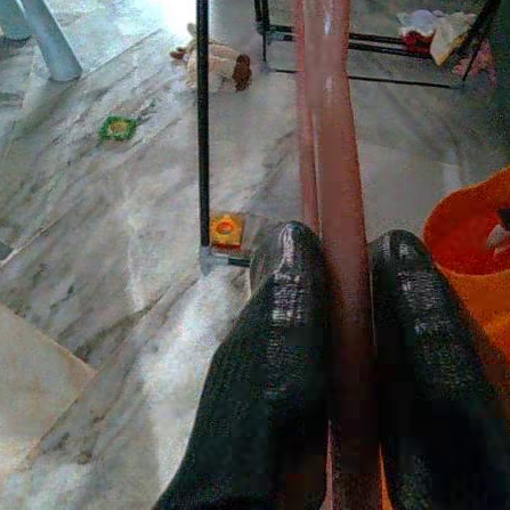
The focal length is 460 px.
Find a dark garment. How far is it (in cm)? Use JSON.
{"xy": [430, 378], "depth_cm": 5.9}
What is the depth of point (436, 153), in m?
1.068
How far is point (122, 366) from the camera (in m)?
0.756
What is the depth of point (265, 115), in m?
1.107
